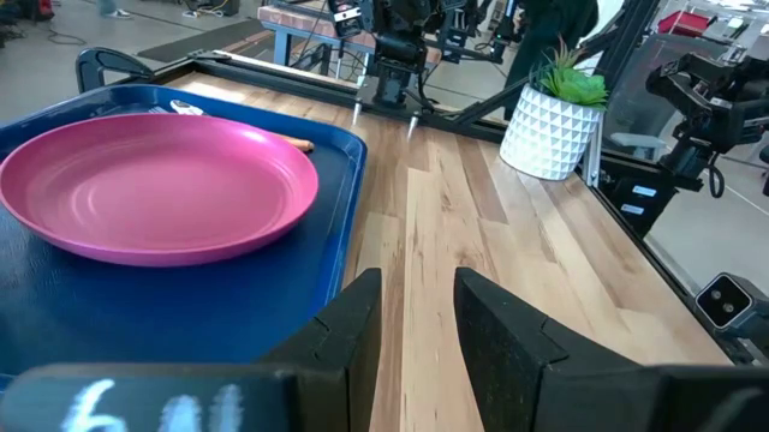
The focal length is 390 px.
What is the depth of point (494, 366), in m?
0.078
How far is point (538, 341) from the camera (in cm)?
6.6
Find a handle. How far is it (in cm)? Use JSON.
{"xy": [97, 60], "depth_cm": 55.7}
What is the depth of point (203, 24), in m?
4.531
